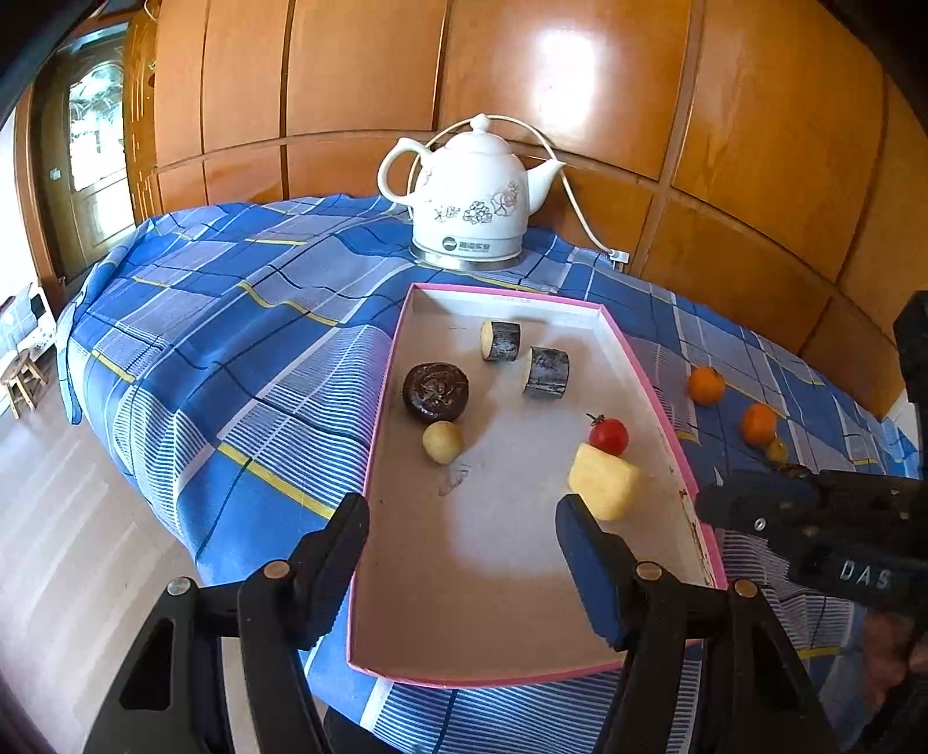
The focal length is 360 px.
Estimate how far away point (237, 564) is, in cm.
15.7
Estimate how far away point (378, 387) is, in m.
0.239
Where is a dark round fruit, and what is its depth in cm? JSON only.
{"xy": [435, 392], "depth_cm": 22.1}
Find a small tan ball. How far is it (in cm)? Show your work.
Pixel: (442, 442)
Edge pixels: (442, 421), (442, 464)
Apparent size = 464 - 421 = 43 px
True size ≈ 2.5 cm
Depth = focal length * true size / apparent size = 360 * 2.5 / 43 = 20.9 cm
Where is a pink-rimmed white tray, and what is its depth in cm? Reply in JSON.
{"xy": [578, 372], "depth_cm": 28.8}
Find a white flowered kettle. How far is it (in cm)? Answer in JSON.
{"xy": [473, 198], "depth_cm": 35.6}
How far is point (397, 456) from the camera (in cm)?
21.1
